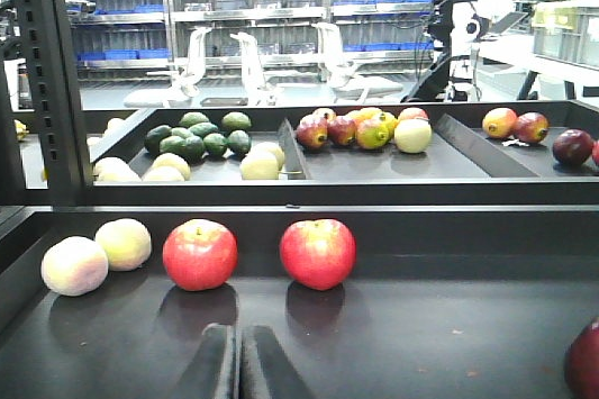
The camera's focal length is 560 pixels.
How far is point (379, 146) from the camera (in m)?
1.345
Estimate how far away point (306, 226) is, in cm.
72.8
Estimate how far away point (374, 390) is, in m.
0.541
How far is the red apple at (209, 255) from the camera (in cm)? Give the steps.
Real size ≈ 9.7 cm
Endpoints: (163, 255), (237, 255)
Size in pixels = 237 − 163 = 74 px
Depth = focal length × real size ÷ size in pixels = 560 × 9.7 ÷ 74 = 73.4 cm
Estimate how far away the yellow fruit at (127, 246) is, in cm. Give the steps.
Real size ≈ 7.5 cm
Endpoints: (113, 220), (138, 267)
Size in pixels = √((138 − 113)² + (267 − 220)²) = 53 px
Depth = focal length × real size ÷ size in pixels = 560 × 7.5 ÷ 53 = 79.2 cm
